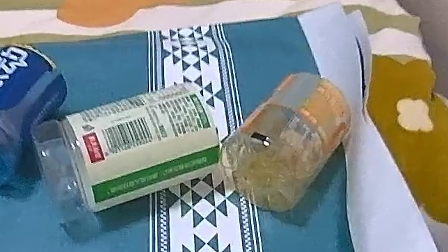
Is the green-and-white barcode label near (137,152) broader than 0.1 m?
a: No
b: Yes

a

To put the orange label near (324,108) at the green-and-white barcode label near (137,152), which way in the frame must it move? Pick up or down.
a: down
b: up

a

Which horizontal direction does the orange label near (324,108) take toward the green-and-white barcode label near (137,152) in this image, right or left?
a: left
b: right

a

